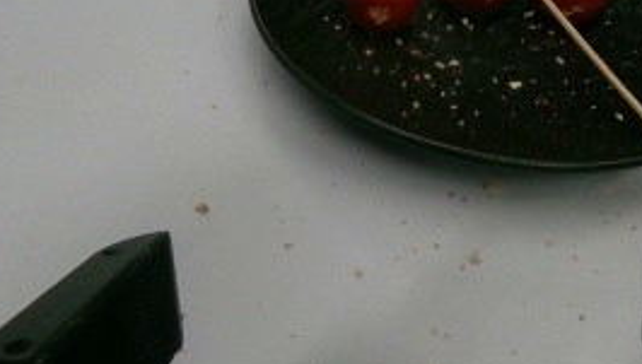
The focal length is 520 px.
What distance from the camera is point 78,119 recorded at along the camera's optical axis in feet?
0.661

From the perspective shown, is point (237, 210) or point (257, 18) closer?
point (237, 210)

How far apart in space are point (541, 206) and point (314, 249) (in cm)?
7.9

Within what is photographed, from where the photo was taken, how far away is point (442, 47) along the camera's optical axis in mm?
213

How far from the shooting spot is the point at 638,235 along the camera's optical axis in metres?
0.165

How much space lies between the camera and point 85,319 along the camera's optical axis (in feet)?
0.221

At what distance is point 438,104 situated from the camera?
18.5 centimetres

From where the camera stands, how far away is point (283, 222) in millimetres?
171

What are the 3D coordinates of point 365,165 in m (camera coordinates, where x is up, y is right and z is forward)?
(0.006, 0.016, 0.186)

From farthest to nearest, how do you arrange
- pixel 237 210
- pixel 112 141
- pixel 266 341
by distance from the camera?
pixel 112 141, pixel 237 210, pixel 266 341

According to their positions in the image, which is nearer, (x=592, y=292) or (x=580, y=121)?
(x=592, y=292)

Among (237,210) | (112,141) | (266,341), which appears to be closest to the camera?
(266,341)

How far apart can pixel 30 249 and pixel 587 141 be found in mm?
180

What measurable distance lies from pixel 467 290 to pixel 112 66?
6.48 inches

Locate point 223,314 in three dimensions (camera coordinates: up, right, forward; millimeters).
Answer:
(-38, -28, 150)

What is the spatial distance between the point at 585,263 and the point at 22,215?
7.12 inches

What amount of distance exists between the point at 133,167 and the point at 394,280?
9.8 cm

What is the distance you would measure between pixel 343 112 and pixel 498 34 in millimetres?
91

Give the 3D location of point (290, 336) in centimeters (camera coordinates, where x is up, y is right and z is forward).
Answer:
(-4.4, -0.8, 14.6)

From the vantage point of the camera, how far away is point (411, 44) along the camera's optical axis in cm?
21.3

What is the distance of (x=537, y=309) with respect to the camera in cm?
14.9

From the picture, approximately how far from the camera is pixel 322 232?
0.168m

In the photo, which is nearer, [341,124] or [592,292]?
[592,292]
